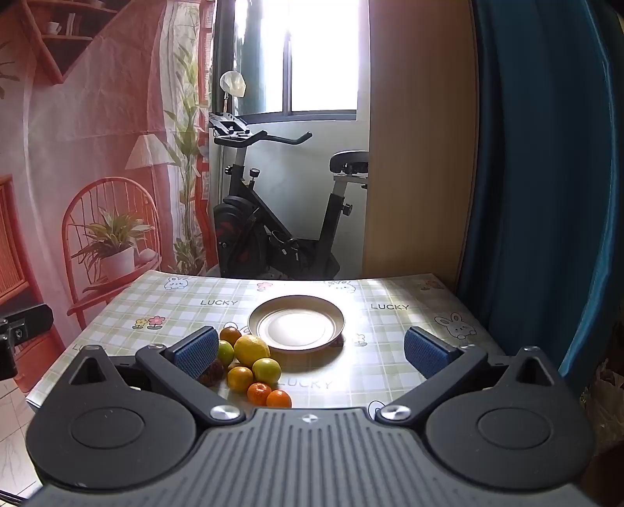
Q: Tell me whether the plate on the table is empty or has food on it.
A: The plate is empty.
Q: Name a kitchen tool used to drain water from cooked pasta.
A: A colander
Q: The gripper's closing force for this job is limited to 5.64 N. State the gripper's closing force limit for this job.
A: 5.64 N
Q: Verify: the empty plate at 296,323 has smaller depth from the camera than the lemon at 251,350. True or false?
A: false
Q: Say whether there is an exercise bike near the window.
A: Yes, there is.
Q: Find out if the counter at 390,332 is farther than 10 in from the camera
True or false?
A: true
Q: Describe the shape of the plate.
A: The plate is round.
